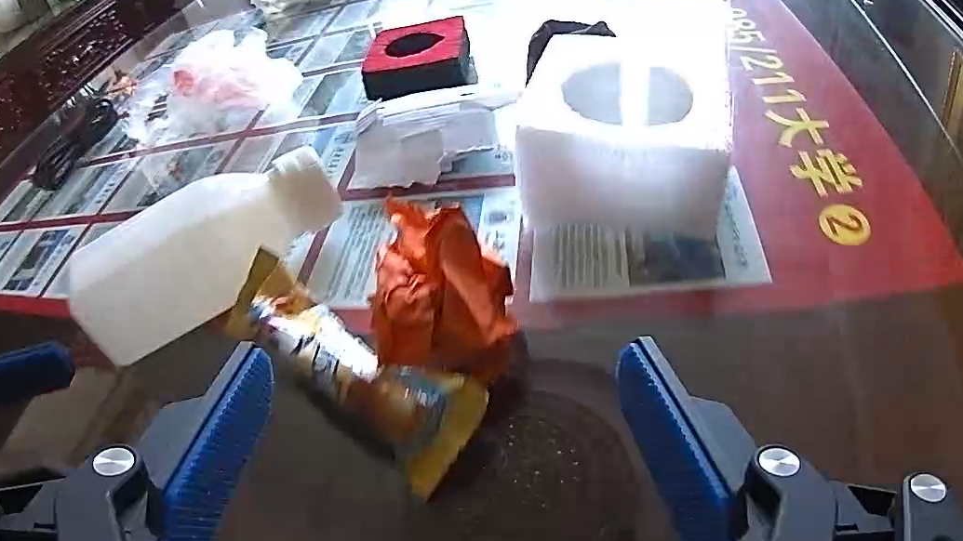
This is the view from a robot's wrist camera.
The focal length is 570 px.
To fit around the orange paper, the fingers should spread 44 mm.
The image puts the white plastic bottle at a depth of 230 mm.
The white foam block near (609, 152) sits 201 mm from the camera.
